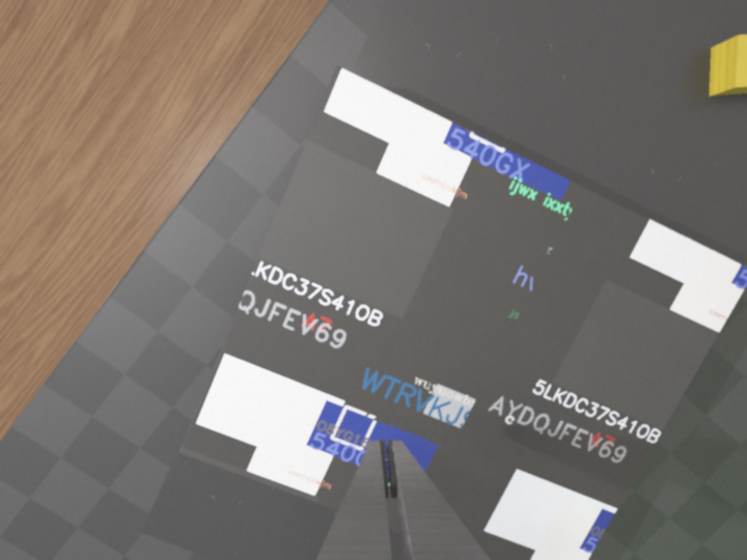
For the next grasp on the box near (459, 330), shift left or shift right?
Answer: right
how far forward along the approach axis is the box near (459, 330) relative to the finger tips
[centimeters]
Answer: 5.2 cm
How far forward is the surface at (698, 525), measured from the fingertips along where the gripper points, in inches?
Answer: 3.3 in
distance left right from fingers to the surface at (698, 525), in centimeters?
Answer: 22.2 cm right
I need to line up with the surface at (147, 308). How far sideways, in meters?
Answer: 0.136 m left
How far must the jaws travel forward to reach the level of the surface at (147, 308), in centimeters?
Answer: 7.6 cm
